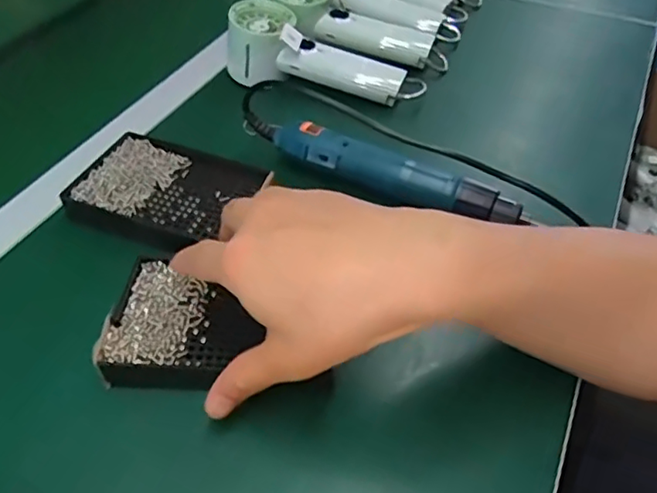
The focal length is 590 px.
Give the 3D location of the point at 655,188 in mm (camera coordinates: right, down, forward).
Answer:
(696, -122, 1254)

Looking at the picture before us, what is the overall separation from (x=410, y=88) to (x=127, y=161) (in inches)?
10.67

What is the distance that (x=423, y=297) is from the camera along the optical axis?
0.846 ft

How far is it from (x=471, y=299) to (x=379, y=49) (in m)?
0.40

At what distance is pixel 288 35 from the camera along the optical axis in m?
0.55

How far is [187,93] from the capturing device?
0.60 metres

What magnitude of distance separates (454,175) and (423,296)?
0.21 meters

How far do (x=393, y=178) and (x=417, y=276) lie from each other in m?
0.22

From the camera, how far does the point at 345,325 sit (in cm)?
27.4

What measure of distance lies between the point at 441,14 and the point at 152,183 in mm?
395

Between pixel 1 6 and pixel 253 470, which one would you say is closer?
pixel 253 470

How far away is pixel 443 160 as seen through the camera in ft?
1.45

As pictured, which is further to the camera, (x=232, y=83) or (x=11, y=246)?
(x=232, y=83)

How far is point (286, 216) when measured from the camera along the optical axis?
0.30 m

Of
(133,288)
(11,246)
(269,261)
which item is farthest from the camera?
(11,246)

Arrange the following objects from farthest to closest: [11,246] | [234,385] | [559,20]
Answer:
[559,20], [11,246], [234,385]

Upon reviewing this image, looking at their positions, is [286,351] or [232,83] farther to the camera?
[232,83]

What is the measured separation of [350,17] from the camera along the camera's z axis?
0.61 m

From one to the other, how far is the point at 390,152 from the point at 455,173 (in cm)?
5.2

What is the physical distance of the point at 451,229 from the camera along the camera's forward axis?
0.28 m

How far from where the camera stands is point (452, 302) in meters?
0.26

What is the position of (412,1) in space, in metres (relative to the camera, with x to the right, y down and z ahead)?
(0.096, -0.280, 0.675)

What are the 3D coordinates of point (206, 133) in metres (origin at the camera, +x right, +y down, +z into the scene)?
(-0.119, -0.111, 0.578)
